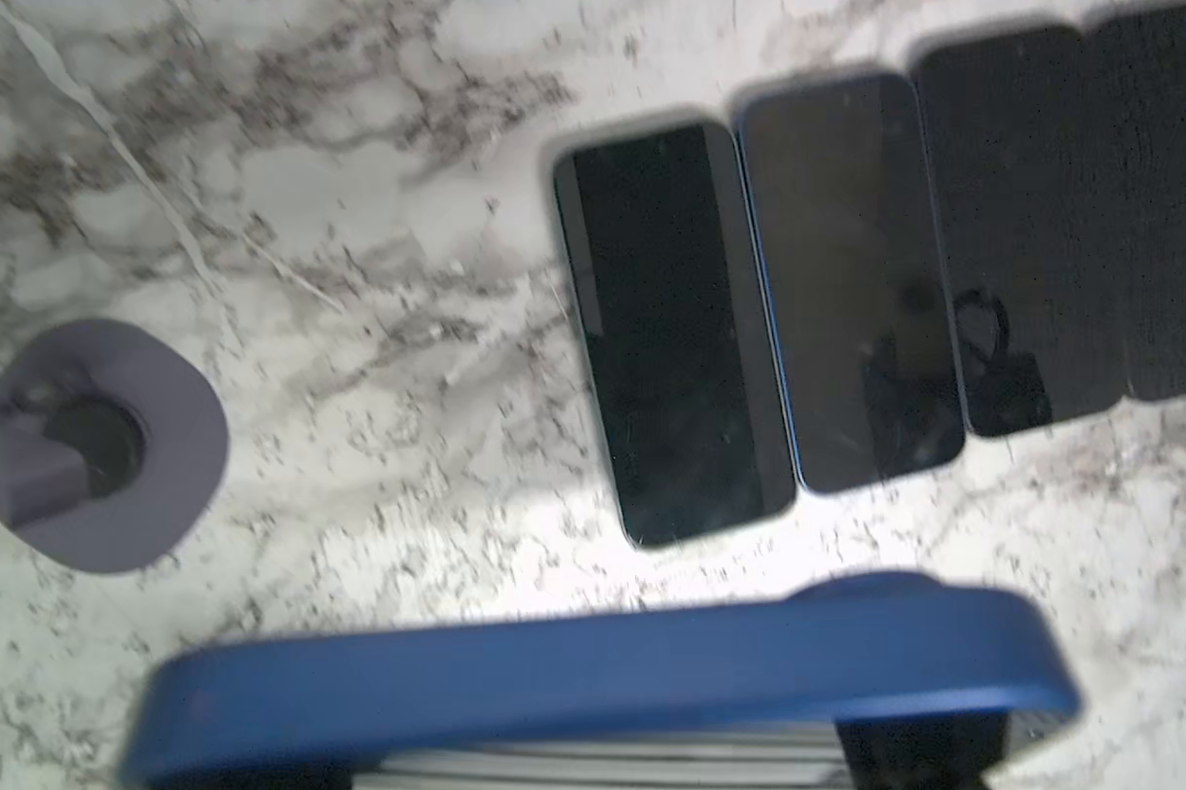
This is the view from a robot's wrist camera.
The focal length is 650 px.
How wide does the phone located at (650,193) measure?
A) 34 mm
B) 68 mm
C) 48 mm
B
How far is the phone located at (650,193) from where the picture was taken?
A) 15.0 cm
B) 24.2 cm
B
